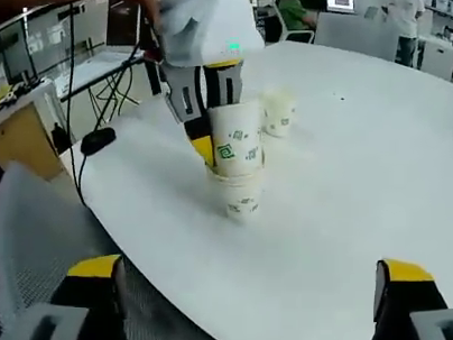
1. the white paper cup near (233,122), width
1.9 inches wide.
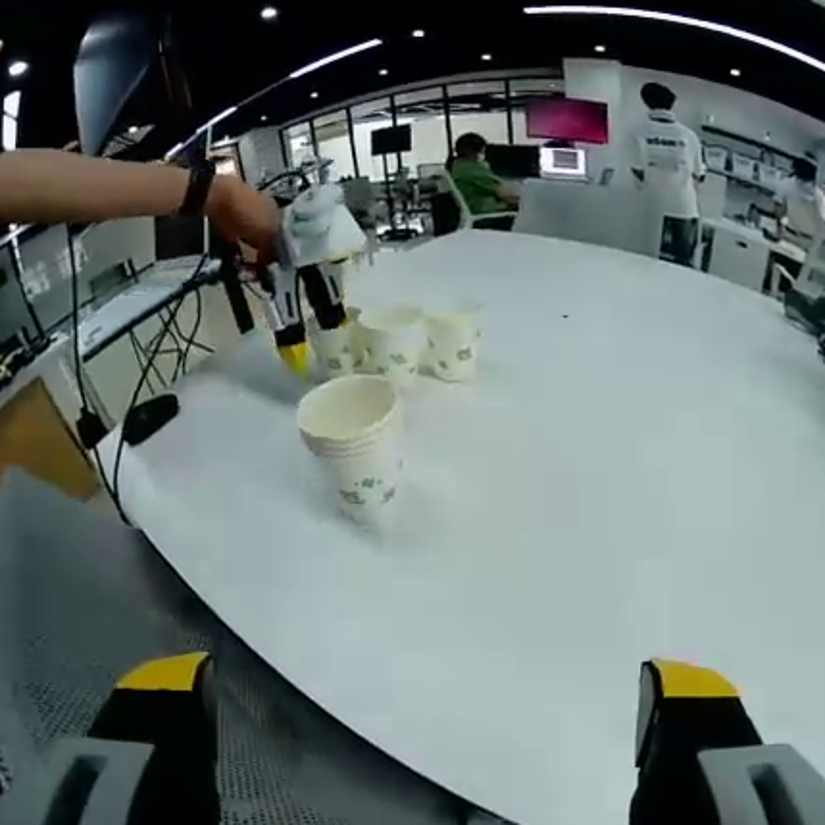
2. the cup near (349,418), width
2.2 inches wide.
